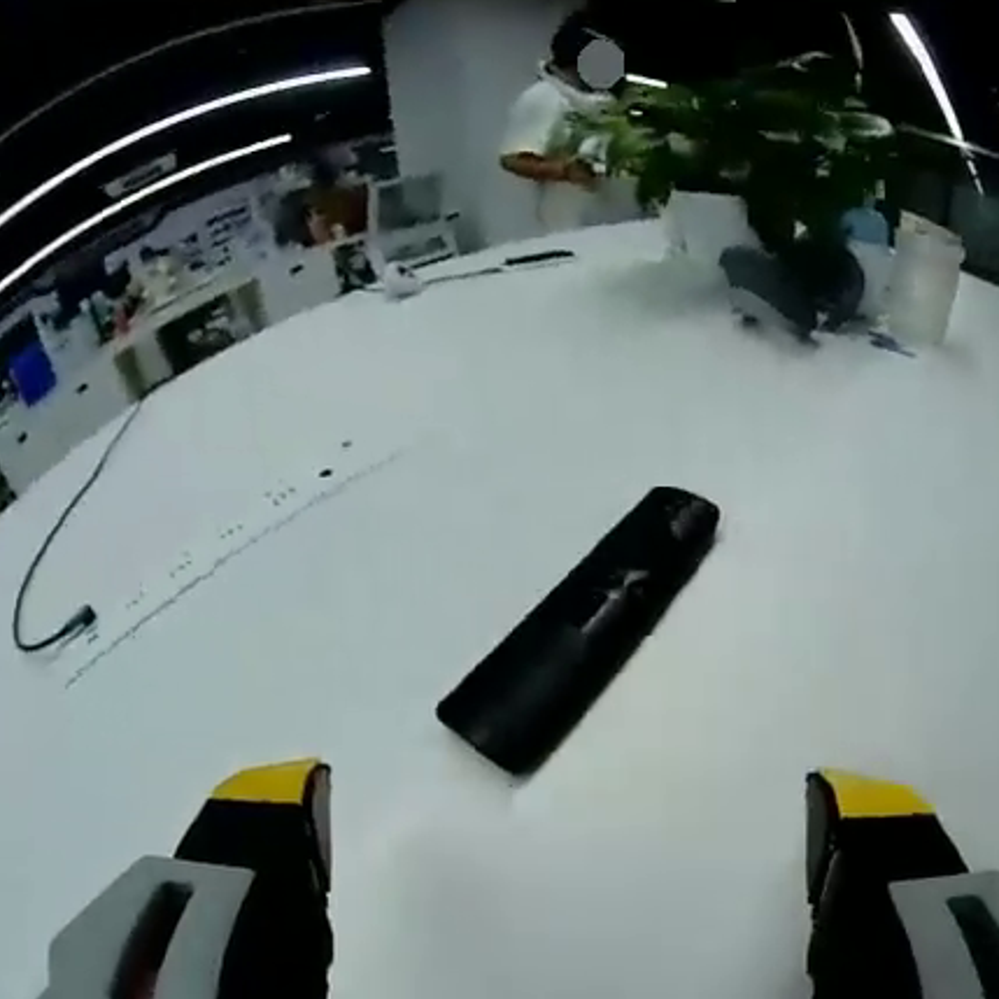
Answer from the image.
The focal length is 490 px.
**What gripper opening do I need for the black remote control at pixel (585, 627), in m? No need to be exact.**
0.04 metres

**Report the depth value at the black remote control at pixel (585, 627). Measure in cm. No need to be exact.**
18 centimetres

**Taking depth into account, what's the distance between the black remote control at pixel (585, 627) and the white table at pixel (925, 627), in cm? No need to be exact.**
16 centimetres

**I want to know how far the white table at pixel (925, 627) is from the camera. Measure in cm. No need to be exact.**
18 centimetres

